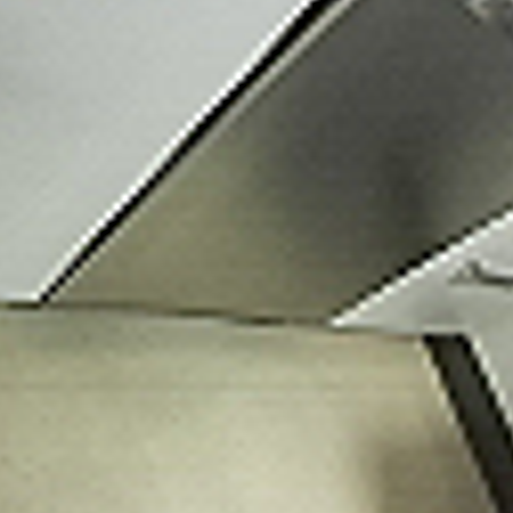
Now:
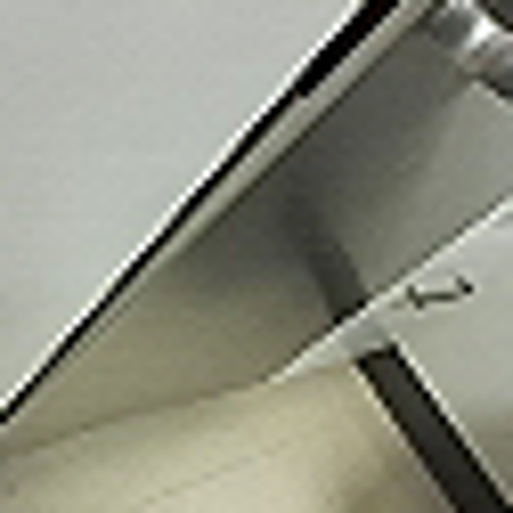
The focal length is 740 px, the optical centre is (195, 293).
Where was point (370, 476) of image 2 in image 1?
[412, 438]
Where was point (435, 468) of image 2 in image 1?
[481, 455]
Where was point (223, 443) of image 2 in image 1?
[278, 367]
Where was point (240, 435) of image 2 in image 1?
[295, 366]
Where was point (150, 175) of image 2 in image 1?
[214, 40]
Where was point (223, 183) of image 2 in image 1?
[272, 64]
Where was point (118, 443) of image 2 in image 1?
[184, 336]
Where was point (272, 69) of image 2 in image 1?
out of view
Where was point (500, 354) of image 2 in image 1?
out of view
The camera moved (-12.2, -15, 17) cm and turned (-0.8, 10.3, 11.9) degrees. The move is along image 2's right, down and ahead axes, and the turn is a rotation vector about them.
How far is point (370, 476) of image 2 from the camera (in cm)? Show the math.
In image 1: (412, 438)
Lens distortion: small
With the camera's turn undone = (412, 438) rotated by (0.8, -10.3, -11.9) degrees = (297, 390)
Parallax in y = 390 - 476 = -86 px
Pixels from centre = 390 - 293 = 97 px
Depth = (focal length × move down - pixels from centre × move ahead) / parallax = (740 × (-15) - 97 × 17) / (-86) = (-11100 - 1649) / (-86) = -12749 / (-86) = 148.2 cm
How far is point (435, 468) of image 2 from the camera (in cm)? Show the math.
In image 1: (481, 455)
Lens distortion: small
With the camera's turn undone = (481, 455) rotated by (0.8, -10.3, -11.9) degrees = (361, 390)
Parallax in y = 390 - 468 = -78 px
Pixels from centre = 390 - 293 = 97 px
Depth = (focal length × move down - pixels from centre × move ahead) / parallax = (740 × (-15) - 97 × 17) / (-78) = (-11100 - 1649) / (-78) = -12749 / (-78) = 163.4 cm
